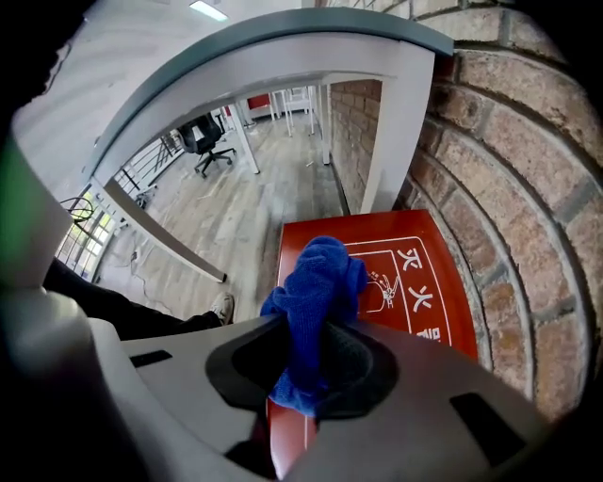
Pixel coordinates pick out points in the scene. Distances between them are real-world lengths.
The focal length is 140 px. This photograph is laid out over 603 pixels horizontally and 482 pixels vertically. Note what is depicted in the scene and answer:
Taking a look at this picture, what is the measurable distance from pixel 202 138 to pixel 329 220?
213.3 centimetres

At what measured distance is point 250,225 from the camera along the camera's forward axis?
94.9 centimetres

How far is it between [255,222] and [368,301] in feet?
3.094

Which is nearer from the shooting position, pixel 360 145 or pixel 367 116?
pixel 367 116

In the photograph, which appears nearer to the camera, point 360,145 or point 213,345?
point 213,345

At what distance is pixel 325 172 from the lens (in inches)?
47.13

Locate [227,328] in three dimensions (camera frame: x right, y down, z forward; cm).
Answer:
(-4.5, 5.1, 7.1)

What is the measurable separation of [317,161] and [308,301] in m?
1.525

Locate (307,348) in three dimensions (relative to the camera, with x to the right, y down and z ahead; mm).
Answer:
(3, 74, 85)

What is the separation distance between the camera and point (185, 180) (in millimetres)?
1745

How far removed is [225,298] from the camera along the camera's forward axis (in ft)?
2.047

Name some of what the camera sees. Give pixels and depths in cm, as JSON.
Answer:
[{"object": "fire extinguisher box", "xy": [400, 272], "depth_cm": 12.0}, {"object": "cloth", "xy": [317, 283], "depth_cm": 10.1}, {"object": "floor", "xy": [236, 216], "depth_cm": 102.3}]

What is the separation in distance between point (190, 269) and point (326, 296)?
3.466 ft

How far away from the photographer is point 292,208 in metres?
0.984

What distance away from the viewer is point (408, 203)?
0.832 feet

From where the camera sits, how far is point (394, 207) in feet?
1.006

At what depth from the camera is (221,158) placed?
170.1 centimetres
